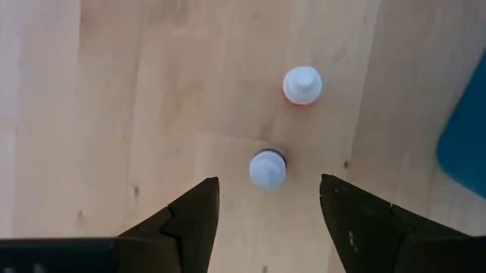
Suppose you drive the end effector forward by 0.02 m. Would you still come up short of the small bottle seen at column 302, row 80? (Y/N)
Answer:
N
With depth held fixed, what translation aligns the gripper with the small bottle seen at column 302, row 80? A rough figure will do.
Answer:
It needs 0.01 m to the right and 0.04 m up.
